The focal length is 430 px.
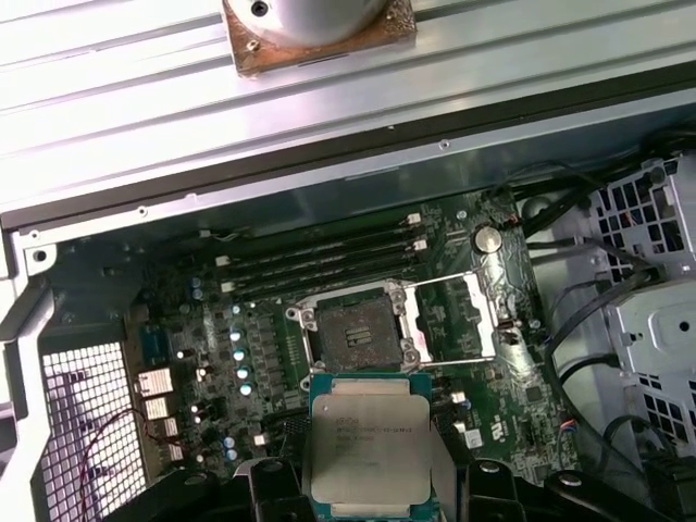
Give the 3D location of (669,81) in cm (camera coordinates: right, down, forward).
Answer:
(14.2, -8.1, 18.7)

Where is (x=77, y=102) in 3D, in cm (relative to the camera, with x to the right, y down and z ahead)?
(-23.2, -14.1, 37.0)

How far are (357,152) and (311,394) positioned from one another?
104mm

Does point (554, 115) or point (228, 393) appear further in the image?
point (228, 393)

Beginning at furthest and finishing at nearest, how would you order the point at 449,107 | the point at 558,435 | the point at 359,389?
the point at 449,107
the point at 558,435
the point at 359,389

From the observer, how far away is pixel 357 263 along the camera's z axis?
1.098 feet

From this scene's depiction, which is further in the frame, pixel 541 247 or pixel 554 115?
pixel 541 247

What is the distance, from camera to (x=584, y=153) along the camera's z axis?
29.2cm

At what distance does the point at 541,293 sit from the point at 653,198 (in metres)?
0.104

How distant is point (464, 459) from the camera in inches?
4.70

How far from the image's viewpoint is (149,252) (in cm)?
29.8

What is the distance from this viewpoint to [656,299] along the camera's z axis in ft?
0.820

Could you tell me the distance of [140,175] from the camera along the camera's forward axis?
36.3cm

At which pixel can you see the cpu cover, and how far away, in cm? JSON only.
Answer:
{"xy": [487, 313], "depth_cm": 28.7}

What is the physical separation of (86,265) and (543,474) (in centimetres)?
34.2

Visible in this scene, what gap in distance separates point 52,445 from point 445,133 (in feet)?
0.813

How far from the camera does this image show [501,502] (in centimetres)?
9.5

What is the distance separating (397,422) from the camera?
154 millimetres
